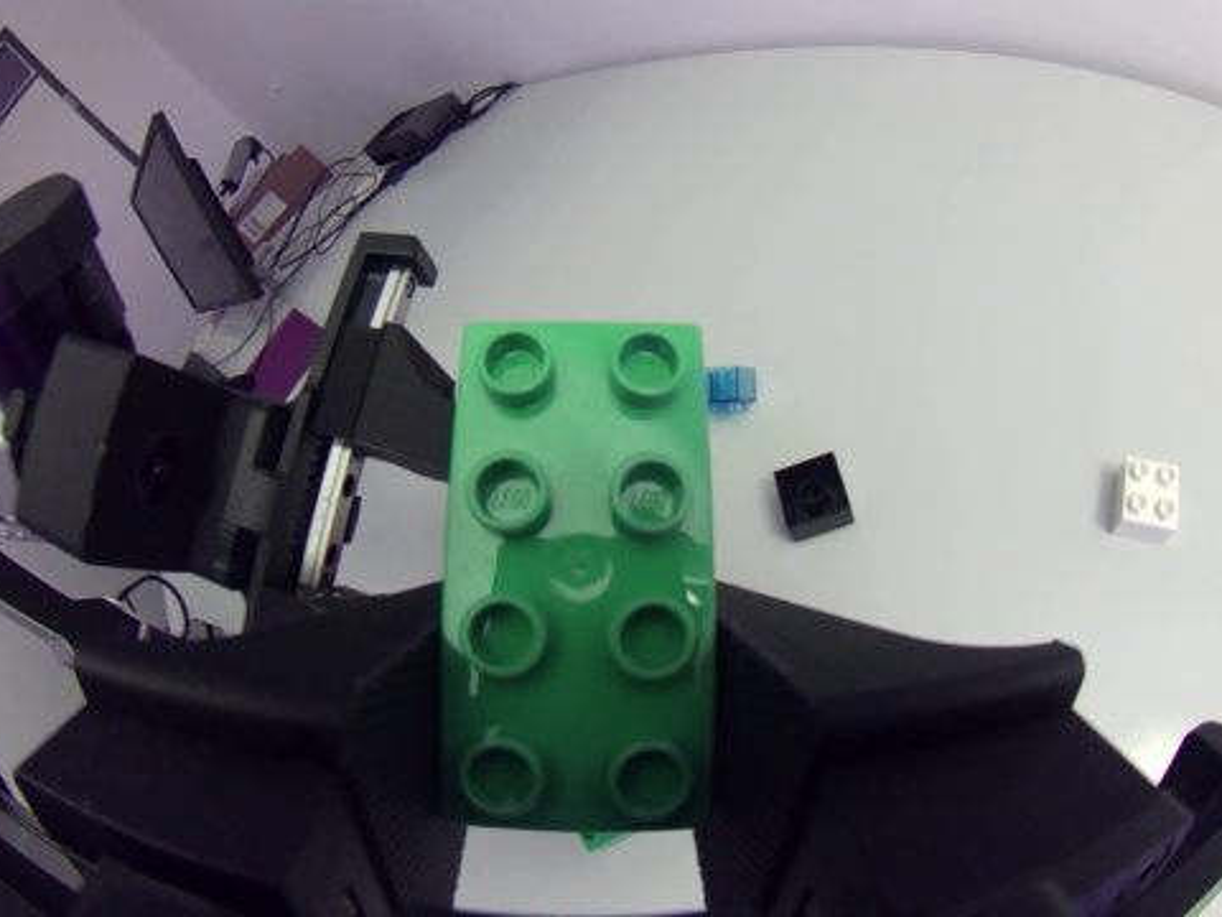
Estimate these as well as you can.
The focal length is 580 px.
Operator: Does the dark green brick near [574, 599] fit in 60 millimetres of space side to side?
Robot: yes
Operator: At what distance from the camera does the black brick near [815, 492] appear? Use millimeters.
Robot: around 254 millimetres
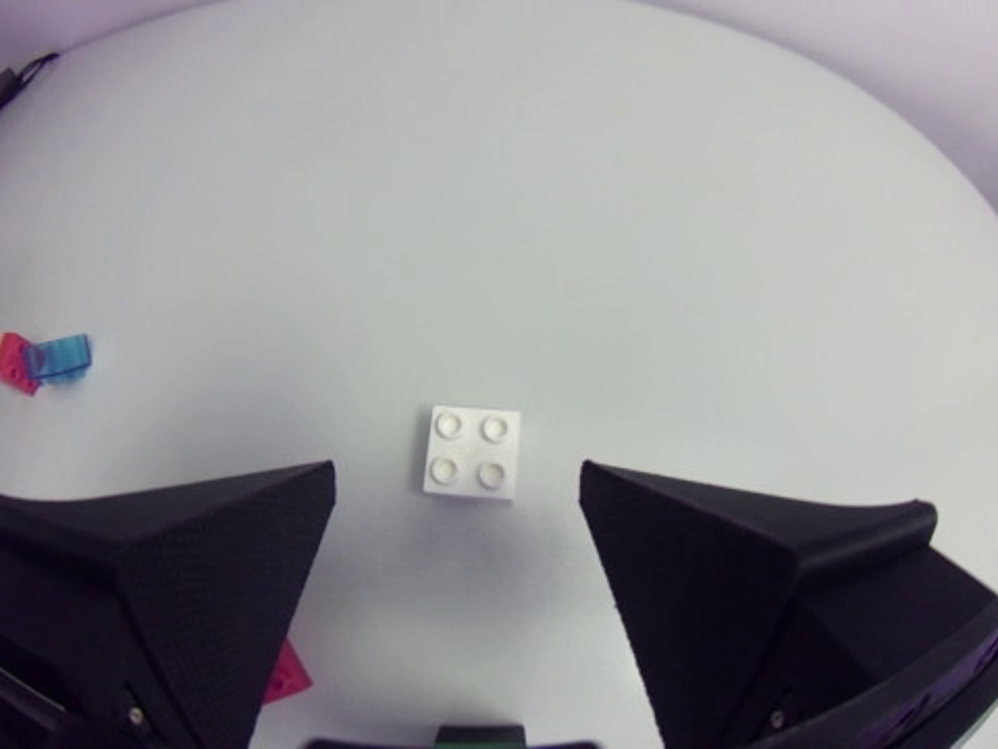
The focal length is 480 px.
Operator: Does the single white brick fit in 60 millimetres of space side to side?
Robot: yes
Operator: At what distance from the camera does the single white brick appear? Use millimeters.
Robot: around 162 millimetres
